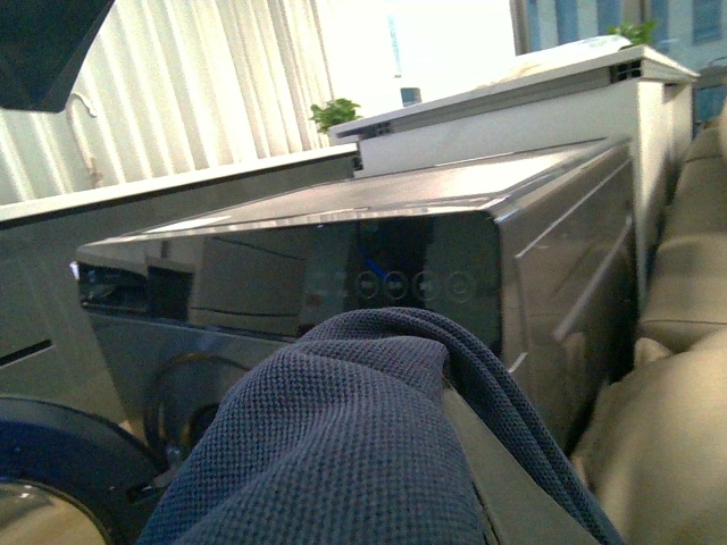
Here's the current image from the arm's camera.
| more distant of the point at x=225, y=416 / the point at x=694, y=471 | the point at x=694, y=471 |
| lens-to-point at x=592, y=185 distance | 435 millimeters |
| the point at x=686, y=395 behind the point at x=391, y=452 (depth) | 230 millimeters |
